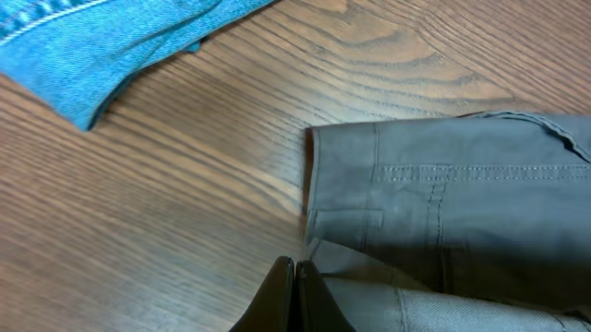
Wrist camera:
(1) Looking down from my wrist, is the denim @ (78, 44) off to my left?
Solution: Yes
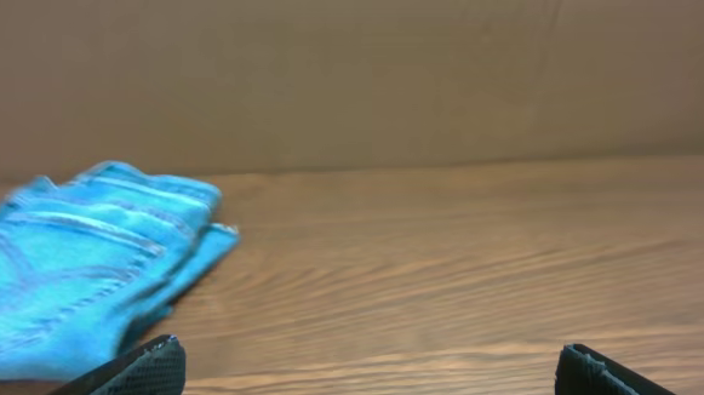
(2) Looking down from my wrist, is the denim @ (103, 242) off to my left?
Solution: Yes
